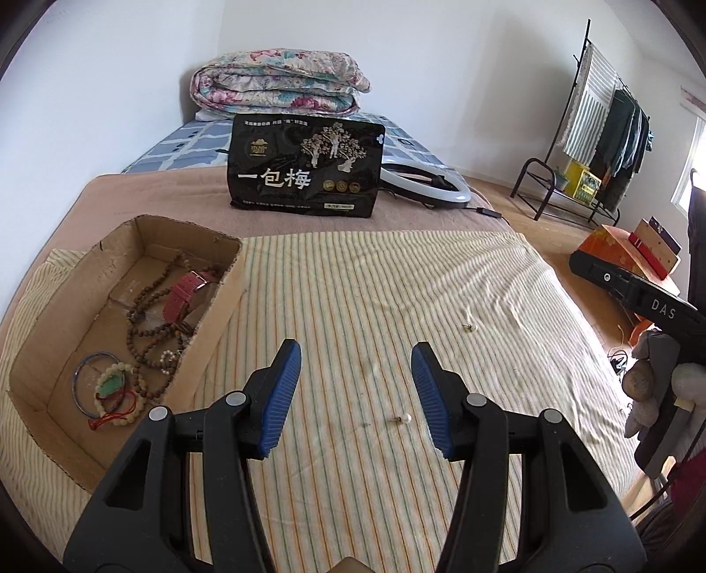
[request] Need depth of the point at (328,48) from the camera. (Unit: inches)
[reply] 43.5
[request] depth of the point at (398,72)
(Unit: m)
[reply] 1.262
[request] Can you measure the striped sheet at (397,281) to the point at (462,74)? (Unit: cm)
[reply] 174.4
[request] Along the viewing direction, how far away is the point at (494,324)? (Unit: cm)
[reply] 31.0
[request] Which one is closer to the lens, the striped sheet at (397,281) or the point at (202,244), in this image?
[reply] point at (202,244)
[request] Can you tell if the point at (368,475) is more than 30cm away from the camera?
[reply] No.
